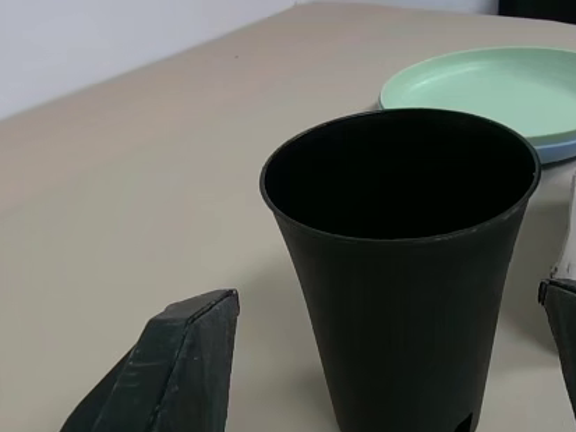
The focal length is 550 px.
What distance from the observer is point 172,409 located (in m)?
0.067

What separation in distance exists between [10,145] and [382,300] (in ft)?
1.504

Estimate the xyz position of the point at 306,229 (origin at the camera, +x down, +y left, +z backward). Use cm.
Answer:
(0.4, -0.5, -14.3)

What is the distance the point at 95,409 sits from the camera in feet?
0.216

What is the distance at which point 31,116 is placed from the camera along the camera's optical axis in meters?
0.557

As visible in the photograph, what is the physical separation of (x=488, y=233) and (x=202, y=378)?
88 mm

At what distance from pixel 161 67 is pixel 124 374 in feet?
1.986

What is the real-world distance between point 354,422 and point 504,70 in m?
0.389

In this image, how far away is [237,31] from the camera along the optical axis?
2.387ft

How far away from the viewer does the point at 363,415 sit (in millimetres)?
184

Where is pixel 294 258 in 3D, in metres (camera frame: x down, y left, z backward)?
(0.013, -0.002, -0.161)

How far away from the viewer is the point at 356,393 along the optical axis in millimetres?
181

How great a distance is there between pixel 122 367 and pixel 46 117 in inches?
20.99

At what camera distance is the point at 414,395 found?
0.171m

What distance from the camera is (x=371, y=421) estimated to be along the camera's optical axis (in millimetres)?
183

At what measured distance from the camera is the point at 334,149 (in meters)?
0.194

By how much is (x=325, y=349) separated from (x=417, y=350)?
0.108 feet

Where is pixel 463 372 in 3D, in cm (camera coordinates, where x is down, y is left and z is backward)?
(5.1, -5.6, -17.1)
